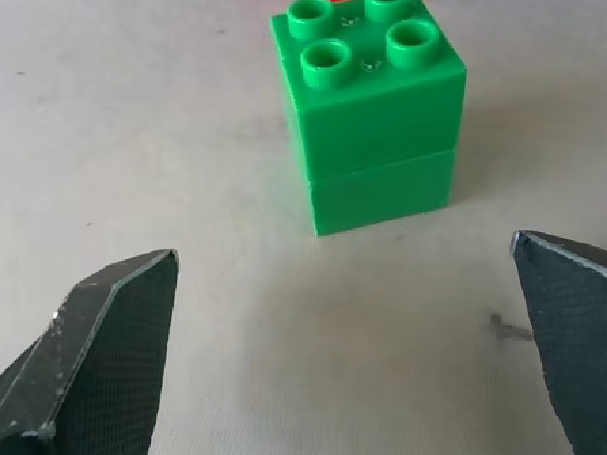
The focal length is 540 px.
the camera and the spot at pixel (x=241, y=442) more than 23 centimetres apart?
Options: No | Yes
No
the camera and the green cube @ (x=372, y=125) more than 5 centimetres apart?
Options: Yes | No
Yes
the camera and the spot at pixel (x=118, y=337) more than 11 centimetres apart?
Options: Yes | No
No
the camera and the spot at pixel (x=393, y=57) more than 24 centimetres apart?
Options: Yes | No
No
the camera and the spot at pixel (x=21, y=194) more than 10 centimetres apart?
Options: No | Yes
Yes
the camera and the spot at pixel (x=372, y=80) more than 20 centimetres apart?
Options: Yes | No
No
